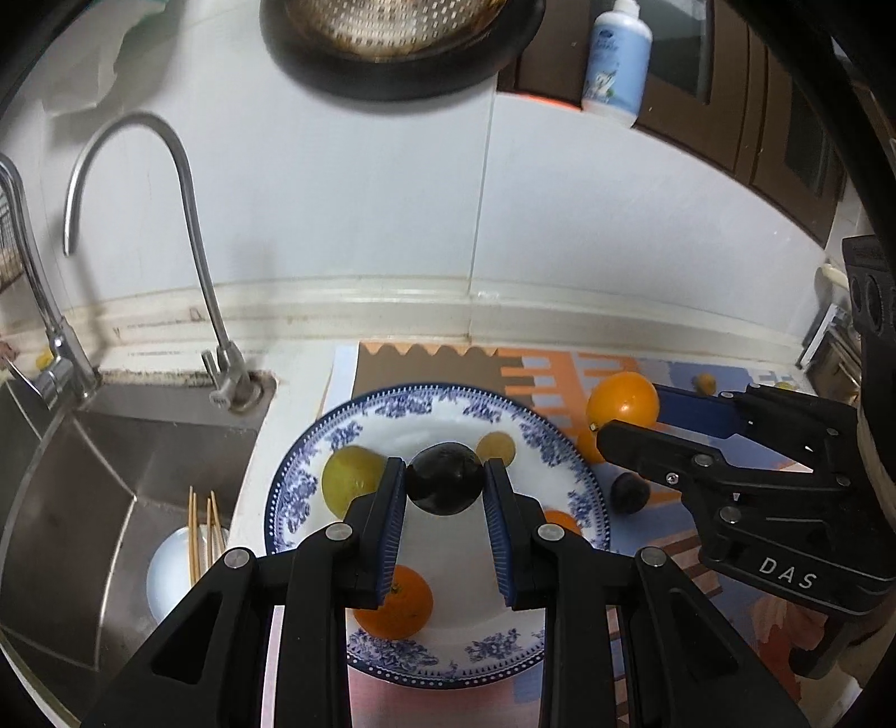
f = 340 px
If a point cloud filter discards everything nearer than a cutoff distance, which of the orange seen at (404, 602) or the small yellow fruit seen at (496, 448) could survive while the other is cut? the small yellow fruit
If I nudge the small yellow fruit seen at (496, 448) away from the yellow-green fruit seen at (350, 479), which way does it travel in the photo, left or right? right
